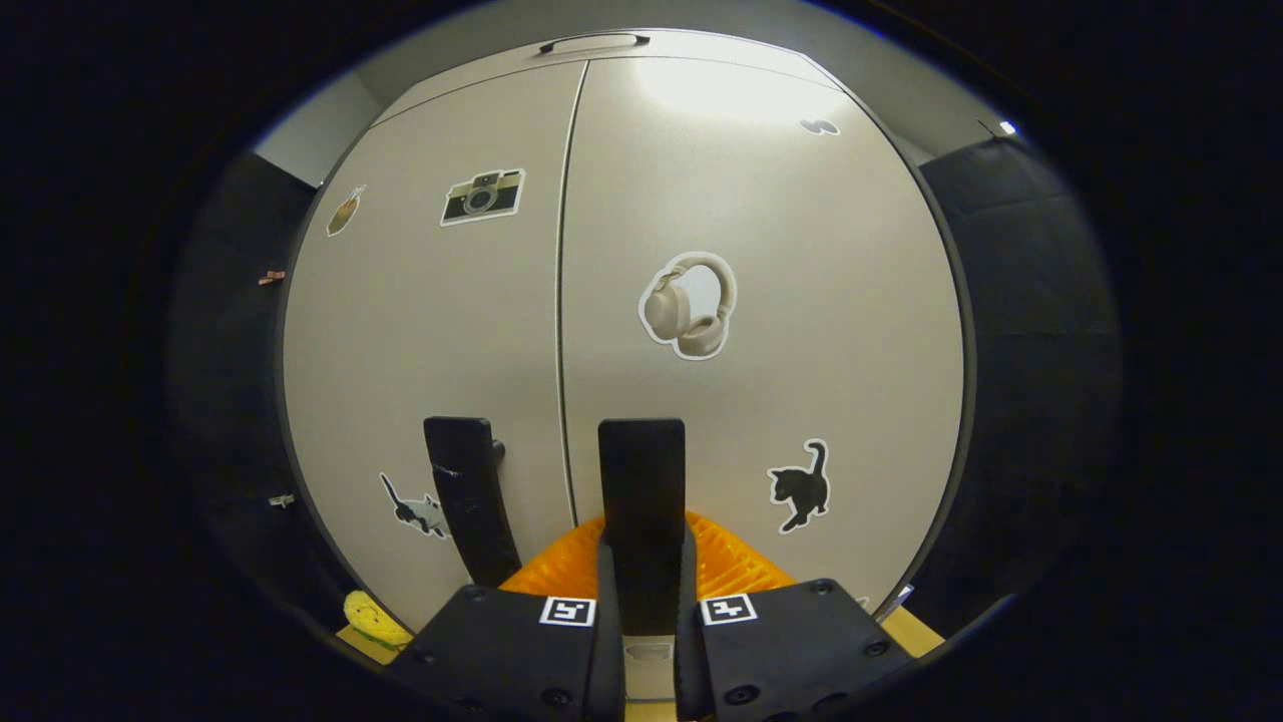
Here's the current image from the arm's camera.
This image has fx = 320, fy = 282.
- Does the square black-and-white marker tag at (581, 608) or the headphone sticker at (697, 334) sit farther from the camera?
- The headphone sticker.
